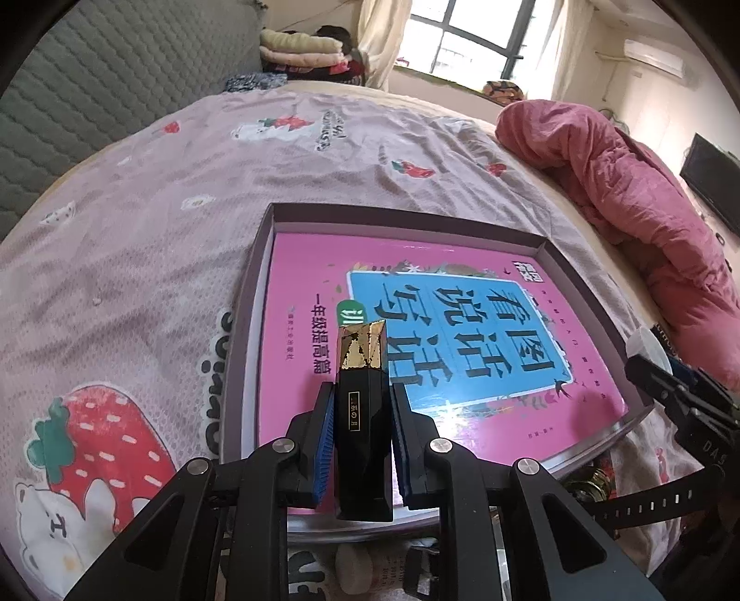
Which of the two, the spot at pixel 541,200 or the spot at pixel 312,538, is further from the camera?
the spot at pixel 541,200
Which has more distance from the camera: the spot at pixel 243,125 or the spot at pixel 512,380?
the spot at pixel 243,125
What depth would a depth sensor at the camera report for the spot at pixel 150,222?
8.0 in
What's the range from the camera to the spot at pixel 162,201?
9.0 in
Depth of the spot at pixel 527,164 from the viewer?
29.3 in
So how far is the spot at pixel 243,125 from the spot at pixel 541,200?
22.5 in
